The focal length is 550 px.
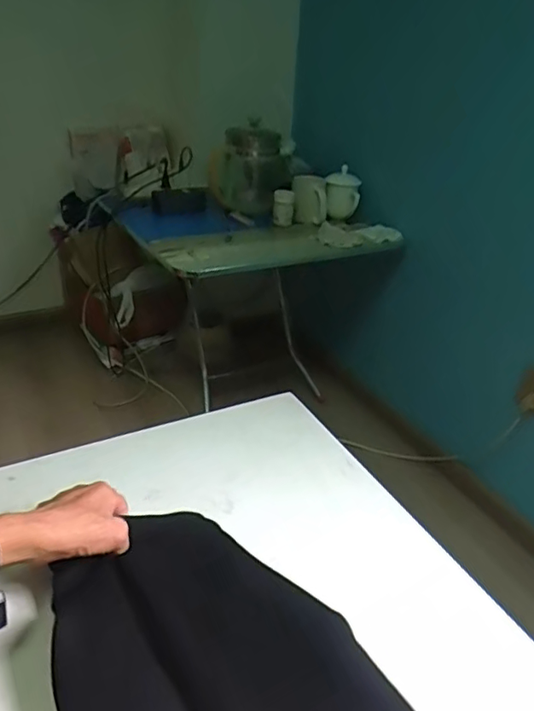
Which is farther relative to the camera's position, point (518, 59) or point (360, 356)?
point (360, 356)

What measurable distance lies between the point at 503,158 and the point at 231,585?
110.1 centimetres

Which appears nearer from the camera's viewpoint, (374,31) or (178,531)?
(178,531)

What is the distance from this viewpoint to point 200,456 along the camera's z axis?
0.698 meters

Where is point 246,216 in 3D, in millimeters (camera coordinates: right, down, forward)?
(-50, -348, 1375)

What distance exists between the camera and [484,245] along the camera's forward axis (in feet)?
4.240

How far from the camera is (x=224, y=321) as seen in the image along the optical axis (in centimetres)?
171.9

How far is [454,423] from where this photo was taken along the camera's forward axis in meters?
1.486

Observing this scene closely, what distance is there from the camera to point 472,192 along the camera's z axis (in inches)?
49.90

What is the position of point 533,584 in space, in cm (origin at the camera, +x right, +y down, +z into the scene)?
(64.3, 55.2, 133.0)

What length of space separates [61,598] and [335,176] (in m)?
1.152

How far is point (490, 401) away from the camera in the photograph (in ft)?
4.662

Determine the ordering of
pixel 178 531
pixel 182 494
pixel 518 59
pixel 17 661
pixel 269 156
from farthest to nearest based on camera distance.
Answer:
pixel 269 156, pixel 518 59, pixel 182 494, pixel 178 531, pixel 17 661

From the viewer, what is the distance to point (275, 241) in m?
1.274

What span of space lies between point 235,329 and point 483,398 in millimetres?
758

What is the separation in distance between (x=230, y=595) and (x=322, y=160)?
121.8 centimetres

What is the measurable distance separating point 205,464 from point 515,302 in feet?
3.144

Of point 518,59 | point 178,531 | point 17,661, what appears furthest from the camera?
point 518,59

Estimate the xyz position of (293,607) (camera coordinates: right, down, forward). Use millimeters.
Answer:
(24, 222, 486)

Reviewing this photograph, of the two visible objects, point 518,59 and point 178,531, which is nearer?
point 178,531

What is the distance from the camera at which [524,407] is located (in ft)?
3.479

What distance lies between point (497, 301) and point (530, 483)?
0.441 m

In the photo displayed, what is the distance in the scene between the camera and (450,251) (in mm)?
1314
